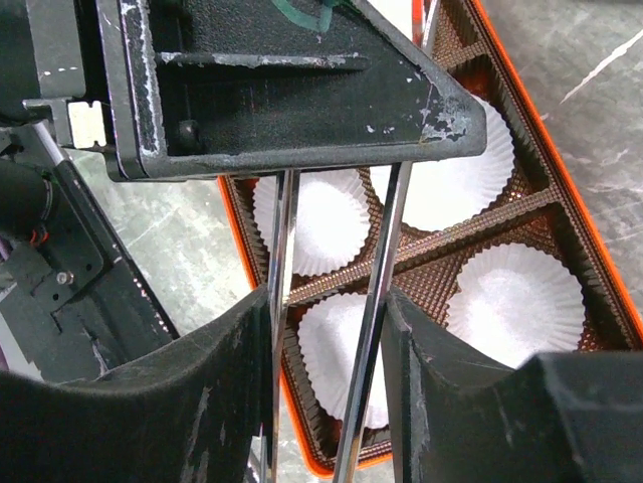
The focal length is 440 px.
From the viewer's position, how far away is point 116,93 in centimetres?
9.2

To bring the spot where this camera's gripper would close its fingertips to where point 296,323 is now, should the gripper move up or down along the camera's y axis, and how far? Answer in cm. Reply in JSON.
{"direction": "down", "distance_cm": 3.8}

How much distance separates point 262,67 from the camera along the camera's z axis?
0.332 ft

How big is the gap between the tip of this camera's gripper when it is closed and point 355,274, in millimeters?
124

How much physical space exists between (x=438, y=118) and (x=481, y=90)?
8.46 inches

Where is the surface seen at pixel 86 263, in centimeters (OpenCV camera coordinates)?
(-19.8, 1.8, 37.9)

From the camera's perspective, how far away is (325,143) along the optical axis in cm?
10.7

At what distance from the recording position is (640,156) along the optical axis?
27.4cm

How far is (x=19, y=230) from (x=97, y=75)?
35.0cm

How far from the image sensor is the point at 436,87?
4.23 inches

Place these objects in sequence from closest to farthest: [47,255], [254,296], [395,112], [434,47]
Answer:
[395,112] → [254,296] → [434,47] → [47,255]

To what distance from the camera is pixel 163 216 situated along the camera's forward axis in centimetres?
37.4

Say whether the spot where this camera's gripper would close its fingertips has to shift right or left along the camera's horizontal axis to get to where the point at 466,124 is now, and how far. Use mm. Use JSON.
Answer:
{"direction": "right", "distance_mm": 34}

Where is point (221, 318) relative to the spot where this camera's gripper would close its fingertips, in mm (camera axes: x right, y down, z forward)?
(-28, 2, -36)

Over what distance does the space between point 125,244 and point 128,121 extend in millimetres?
317

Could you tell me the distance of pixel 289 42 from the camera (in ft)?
0.343

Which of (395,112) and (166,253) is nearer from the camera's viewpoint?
(395,112)

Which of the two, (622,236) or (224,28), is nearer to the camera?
(224,28)

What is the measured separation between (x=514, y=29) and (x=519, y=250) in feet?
0.549

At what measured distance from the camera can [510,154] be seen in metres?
0.274

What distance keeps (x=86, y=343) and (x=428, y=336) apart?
0.359m

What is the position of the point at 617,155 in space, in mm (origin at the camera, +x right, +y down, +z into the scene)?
(198, -58, 279)

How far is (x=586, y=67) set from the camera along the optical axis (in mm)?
292

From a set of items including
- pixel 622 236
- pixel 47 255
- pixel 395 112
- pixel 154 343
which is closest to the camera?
pixel 395 112

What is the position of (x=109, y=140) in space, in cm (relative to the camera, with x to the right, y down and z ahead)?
(-4.5, -2.2, 9.5)

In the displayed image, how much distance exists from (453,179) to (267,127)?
0.703 ft
